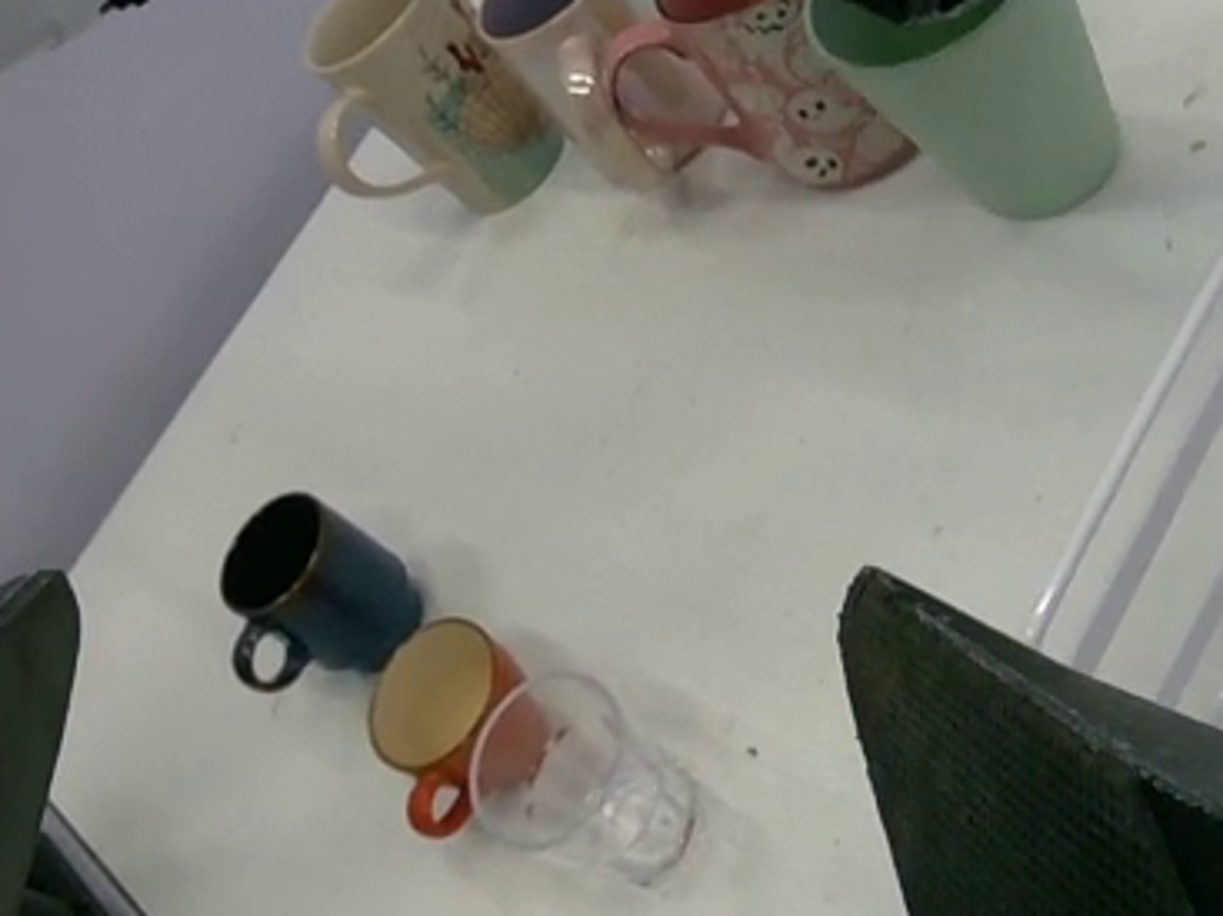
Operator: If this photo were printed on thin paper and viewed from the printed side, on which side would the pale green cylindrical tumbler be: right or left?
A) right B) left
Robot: A)
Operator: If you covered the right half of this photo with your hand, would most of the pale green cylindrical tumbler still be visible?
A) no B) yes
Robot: A)
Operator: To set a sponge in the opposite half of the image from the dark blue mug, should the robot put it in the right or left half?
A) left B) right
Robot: B)
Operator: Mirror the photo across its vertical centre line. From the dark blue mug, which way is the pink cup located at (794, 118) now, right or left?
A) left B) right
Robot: A)
